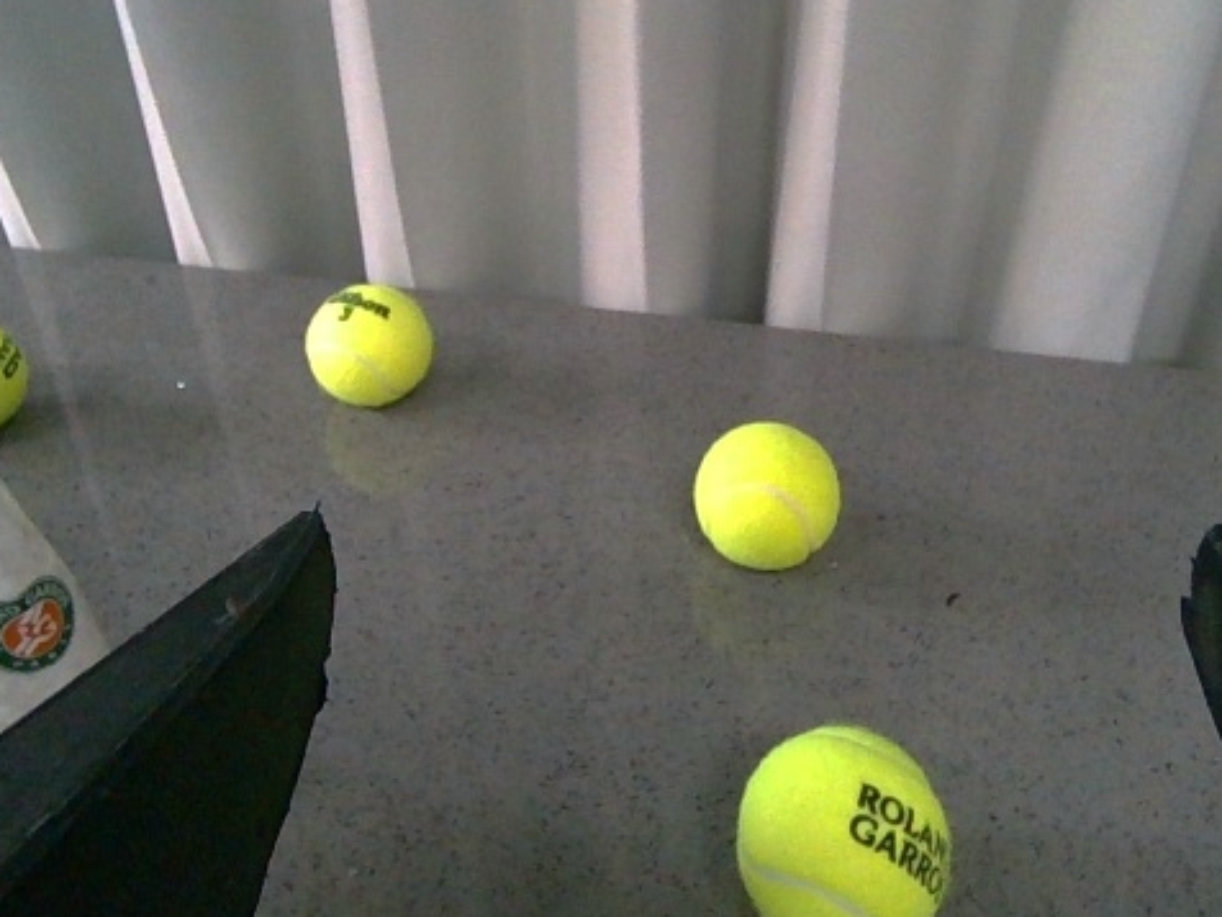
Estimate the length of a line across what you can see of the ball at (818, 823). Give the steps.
Real size ~ 6.4 cm
Endpoints: (738, 823), (946, 823)
Size in pixels = 946 - 738 = 208 px
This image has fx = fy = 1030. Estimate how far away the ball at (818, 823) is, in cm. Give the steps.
Distance from the camera = focal length * real size / size in pixels = 1030 * 6.4 / 208 = 31.7 cm
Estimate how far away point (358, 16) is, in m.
0.61
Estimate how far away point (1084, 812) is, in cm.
38.0
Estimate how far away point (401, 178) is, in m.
0.67
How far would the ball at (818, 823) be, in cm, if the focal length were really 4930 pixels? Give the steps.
Distance from the camera = focal length * real size / size in pixels = 4930 * 6.4 / 208 = 151.7 cm
